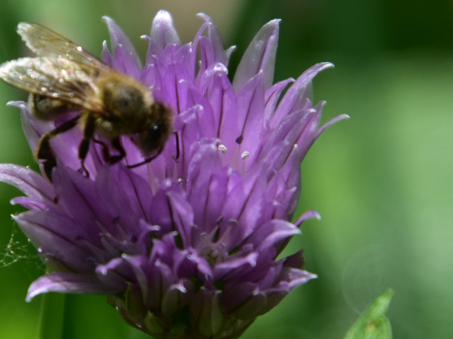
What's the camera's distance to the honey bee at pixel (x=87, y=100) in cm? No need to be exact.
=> 11
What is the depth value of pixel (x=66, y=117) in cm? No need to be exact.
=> 11
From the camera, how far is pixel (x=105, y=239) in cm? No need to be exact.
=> 10
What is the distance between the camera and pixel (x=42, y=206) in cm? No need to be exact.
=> 10
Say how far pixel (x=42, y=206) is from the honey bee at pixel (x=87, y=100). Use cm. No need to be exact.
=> 1
